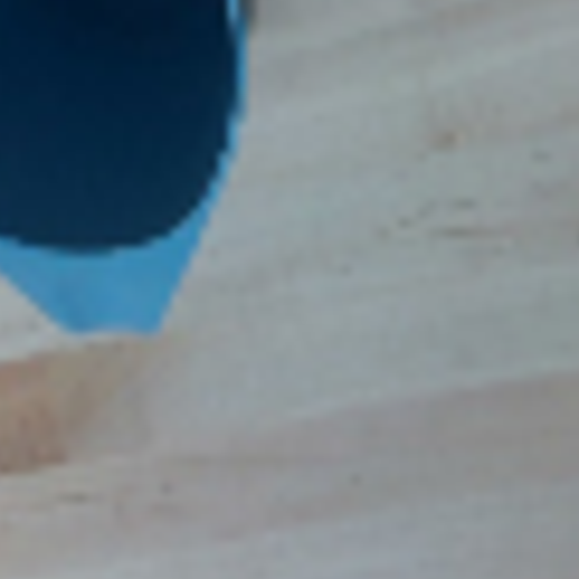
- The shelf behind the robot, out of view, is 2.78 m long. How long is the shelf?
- 2.78 m
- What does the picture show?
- A blurry close-up of a blue object with a dark, rounded area, partly in view on a pale, streaked, wood-like surface.
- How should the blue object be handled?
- Grip it gently and lift slowly
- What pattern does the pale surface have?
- Faint streaks like wood grain
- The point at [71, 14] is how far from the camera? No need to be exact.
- 331 mm
